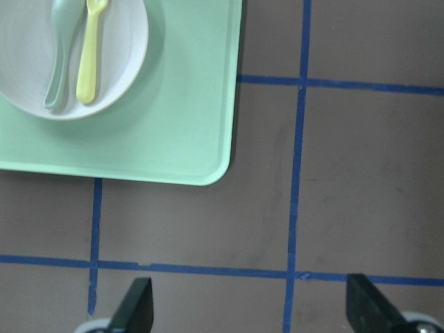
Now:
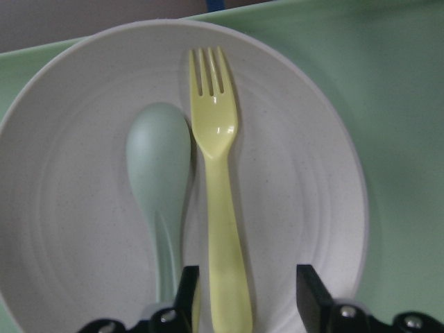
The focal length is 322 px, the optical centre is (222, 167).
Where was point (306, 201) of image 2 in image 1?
[132, 43]
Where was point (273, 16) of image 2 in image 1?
out of view
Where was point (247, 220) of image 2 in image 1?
[104, 48]
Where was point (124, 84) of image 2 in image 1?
out of view
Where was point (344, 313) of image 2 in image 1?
on the gripper
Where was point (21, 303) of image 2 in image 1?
out of view
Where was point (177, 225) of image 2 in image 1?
[69, 40]
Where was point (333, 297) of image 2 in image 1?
on the gripper
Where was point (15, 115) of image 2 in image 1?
out of view
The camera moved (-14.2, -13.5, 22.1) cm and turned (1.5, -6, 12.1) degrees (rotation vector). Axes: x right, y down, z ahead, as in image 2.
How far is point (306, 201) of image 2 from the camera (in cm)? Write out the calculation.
Same point in image 1: (132, 43)
Lens distortion: small
With the camera's turn undone = (132, 43) rotated by (-1.5, 6, -12.1) degrees = (146, 73)
Disparity in x = 146 - 306 = -160 px
Pixels from centre = 146 - 222 = -76 px
Depth = (focal length * move right - pixels from centre * move ahead) / disparity = (322 * (-14.2) - (-76) * 22.1) / (-160) = (-4572.4 - (-1679.6)) / (-160) = -2892.8 / (-160) = 18.1 cm
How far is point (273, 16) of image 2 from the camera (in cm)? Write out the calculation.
Same point in image 1: out of view, so can't triangulate
Depth: about 18.1 cm
